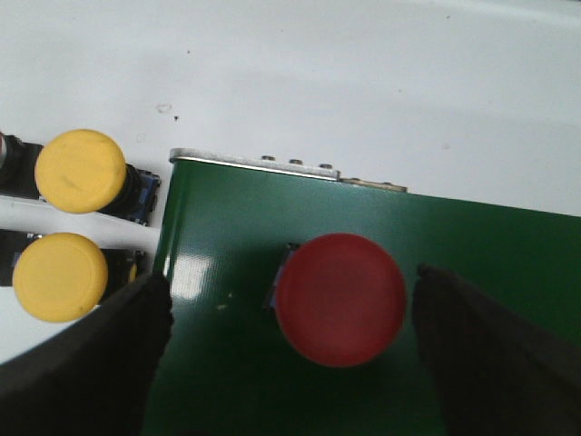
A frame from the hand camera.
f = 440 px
If the robot exchanged the positions of the red button at pixel (341, 286) and the yellow button at pixel (59, 279), would the red button at pixel (341, 286) appear on the left or right of the yellow button at pixel (59, 279)?
1) right 2) left
2
Which image direction, right or left, takes a centred tool toward the yellow button at pixel (59, 279)?
1) right 2) left
2
Would the red button at pixel (341, 286) take up more of the picture if it were relocated to the yellow button at pixel (59, 279)'s position?
1) yes 2) no
2
